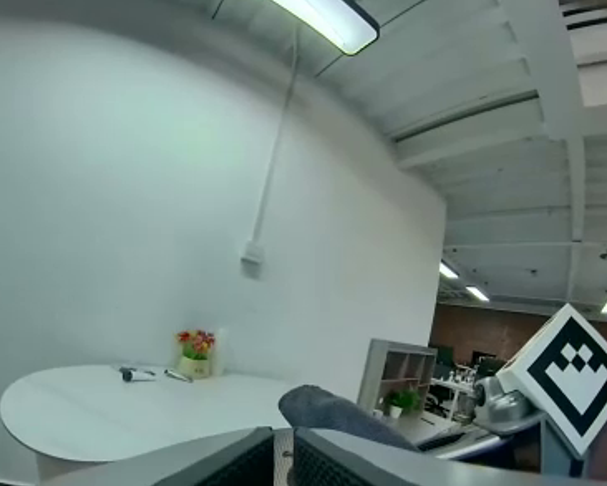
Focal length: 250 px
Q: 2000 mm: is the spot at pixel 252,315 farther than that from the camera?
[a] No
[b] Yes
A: [a]
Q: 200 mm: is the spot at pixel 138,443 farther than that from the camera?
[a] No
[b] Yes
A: [b]
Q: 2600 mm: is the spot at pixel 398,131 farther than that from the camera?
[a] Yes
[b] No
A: [b]
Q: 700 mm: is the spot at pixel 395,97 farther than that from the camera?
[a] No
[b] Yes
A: [b]
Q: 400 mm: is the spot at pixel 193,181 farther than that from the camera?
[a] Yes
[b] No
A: [a]
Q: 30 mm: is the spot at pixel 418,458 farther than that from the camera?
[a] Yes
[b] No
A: [a]
